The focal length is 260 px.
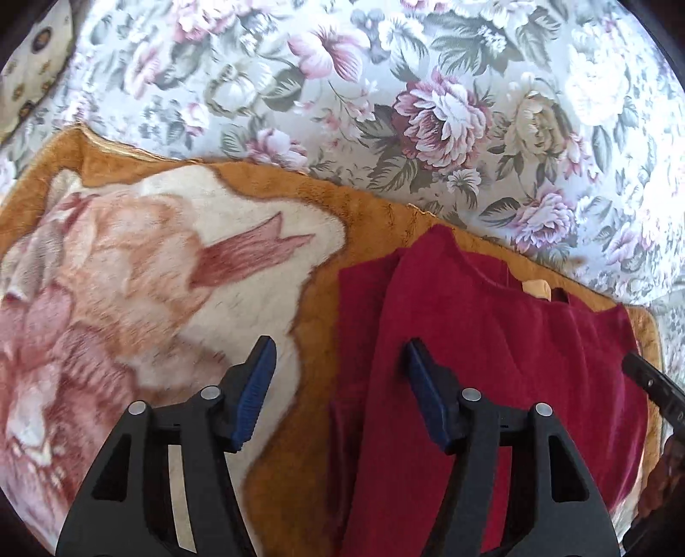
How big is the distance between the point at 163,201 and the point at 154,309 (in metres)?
0.096

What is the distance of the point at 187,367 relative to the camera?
0.126 metres

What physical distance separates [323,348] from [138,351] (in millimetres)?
116

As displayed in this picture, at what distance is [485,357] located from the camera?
0.456ft

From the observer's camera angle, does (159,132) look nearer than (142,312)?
No

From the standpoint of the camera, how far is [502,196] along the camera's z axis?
208 mm

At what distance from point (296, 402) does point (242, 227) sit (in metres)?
0.128

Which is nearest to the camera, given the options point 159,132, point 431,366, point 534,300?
point 431,366

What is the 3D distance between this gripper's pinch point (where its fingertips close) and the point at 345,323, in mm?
20

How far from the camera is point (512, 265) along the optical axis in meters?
0.234

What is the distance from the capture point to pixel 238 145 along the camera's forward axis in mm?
213

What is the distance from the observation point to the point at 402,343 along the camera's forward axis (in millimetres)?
128

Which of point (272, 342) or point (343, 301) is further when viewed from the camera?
point (343, 301)

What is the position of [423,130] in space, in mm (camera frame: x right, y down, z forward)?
(69, -122, 183)

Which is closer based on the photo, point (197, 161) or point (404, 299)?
point (404, 299)

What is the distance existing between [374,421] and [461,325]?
0.082m

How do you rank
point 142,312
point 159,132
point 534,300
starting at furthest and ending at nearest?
point 159,132 → point 534,300 → point 142,312

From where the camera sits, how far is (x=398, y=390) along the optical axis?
0.378ft

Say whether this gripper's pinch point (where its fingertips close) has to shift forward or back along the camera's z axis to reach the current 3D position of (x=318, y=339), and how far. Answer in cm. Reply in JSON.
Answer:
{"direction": "forward", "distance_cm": 2.4}

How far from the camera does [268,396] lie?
5.16 inches

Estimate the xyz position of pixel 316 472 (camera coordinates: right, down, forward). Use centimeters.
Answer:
(-1.3, 10.5, 11.4)

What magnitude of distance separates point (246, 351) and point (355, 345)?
0.063 m

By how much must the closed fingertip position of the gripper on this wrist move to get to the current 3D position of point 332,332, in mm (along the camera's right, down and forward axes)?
(-4, -2, 28)

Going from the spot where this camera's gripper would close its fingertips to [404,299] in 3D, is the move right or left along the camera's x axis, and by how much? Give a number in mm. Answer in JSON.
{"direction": "right", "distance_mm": 36}

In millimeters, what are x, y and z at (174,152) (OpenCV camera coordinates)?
(-179, -137, 219)

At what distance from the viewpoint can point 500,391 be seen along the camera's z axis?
0.407 feet

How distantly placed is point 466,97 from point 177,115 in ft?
0.877
